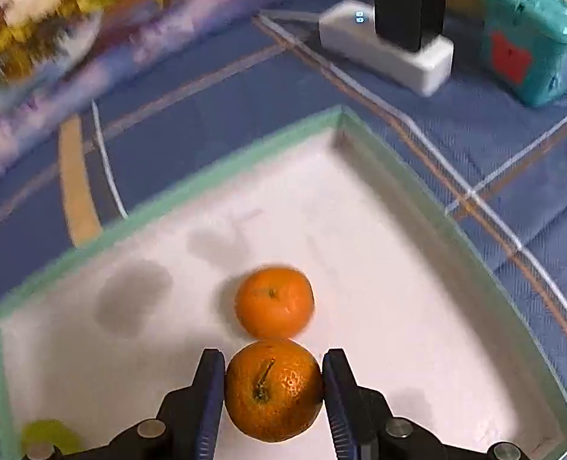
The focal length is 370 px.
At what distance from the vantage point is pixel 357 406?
8.3cm

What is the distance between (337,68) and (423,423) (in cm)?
27.2

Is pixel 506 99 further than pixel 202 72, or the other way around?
pixel 202 72

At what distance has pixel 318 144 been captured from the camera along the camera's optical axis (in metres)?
0.238

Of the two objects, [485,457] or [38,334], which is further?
[38,334]

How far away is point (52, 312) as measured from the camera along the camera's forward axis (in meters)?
0.221

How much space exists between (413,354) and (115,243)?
0.620ft

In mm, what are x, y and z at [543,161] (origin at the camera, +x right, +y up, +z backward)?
(187, 54, -214)

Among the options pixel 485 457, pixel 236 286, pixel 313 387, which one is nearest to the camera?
pixel 485 457

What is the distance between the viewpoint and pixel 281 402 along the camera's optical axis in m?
0.101

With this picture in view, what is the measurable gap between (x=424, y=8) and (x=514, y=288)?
0.191 metres

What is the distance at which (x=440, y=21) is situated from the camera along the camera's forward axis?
0.757 ft

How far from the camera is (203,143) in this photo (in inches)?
10.52

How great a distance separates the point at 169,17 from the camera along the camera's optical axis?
322 millimetres

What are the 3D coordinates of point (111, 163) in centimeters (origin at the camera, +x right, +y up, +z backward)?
(-13.9, 5.7, -27.5)

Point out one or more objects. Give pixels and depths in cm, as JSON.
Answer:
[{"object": "orange", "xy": [275, 390], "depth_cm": 10.2}]

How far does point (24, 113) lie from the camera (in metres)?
0.303

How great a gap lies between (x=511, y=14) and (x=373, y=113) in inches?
5.56
